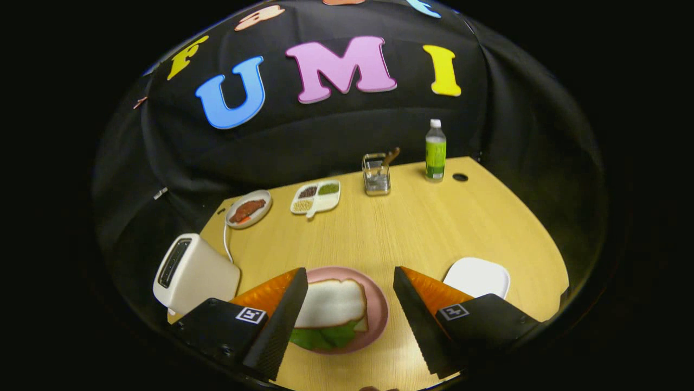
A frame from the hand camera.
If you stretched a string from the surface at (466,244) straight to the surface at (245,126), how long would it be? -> approx 84.0 centimeters
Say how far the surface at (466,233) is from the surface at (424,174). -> roughly 30.7 centimeters
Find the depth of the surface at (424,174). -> Somewhere near 57.6 centimeters.
